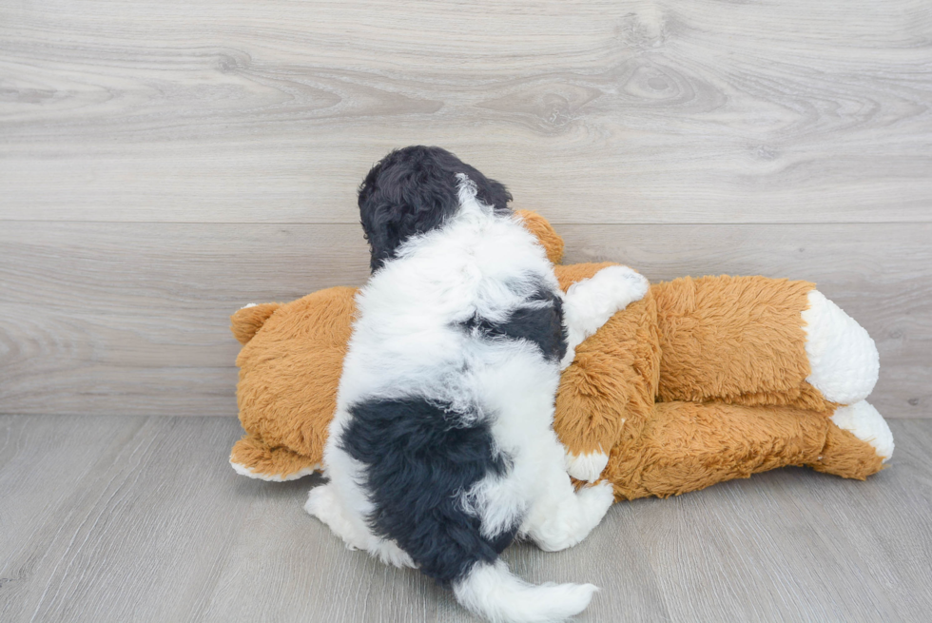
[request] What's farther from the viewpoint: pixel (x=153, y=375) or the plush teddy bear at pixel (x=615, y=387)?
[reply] pixel (x=153, y=375)
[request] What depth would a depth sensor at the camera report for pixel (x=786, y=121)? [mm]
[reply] 670
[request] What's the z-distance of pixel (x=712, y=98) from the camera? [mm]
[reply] 666
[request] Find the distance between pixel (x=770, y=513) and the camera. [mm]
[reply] 609
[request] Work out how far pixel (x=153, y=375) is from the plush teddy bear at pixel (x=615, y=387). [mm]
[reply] 442
